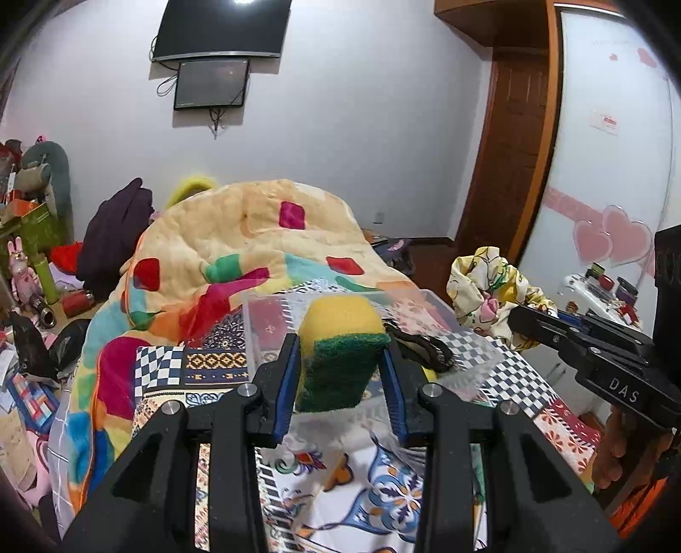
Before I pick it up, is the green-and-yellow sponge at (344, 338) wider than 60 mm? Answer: No
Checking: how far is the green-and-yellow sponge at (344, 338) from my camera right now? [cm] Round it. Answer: 10 cm
